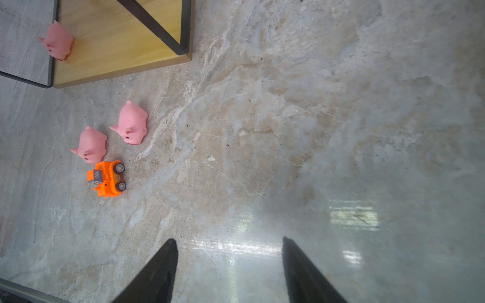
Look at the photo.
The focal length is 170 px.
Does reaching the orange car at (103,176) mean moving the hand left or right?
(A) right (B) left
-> B
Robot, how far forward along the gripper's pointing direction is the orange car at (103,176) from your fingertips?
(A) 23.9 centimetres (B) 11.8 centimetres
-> B
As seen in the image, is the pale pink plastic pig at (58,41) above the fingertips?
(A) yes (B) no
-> A
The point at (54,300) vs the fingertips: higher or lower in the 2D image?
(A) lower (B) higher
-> A
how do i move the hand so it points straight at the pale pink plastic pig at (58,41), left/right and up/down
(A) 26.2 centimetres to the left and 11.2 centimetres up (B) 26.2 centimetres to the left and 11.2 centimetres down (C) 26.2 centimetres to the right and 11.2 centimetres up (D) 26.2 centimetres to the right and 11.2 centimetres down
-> A
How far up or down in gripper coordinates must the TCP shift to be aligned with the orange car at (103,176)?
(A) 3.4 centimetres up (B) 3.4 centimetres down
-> B
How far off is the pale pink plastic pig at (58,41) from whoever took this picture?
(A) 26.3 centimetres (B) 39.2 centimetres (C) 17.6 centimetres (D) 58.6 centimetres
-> A
